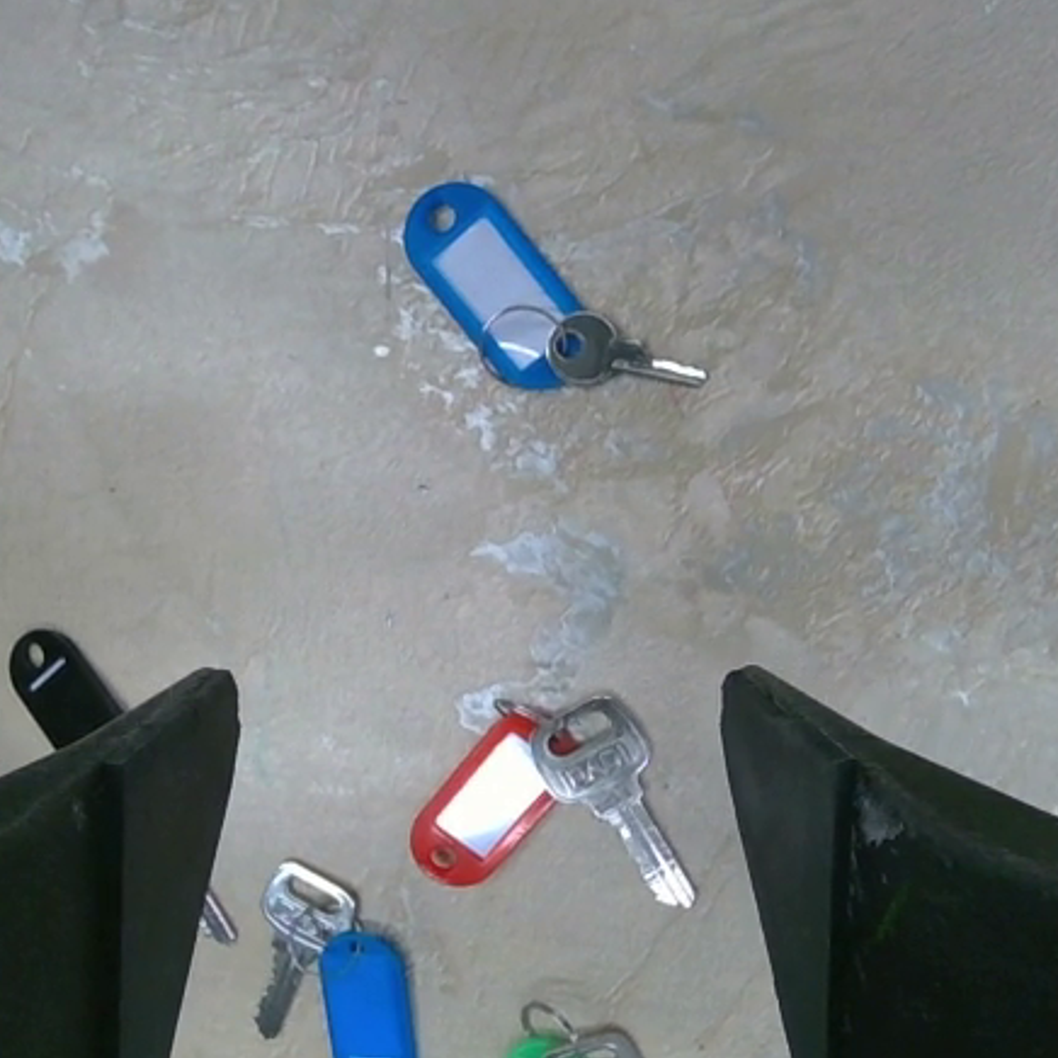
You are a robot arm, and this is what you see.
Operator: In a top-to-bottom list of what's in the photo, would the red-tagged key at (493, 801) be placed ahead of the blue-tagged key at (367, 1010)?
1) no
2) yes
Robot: 2
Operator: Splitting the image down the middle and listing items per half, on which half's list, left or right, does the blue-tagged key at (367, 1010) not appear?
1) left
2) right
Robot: 2
